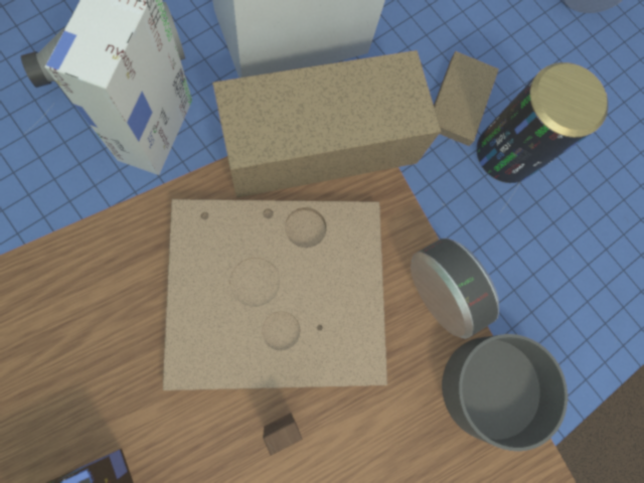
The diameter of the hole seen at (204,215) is 0.3 in.
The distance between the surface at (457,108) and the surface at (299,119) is 7.2 in.
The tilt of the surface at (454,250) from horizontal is 41 degrees.
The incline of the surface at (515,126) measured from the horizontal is 90 degrees.
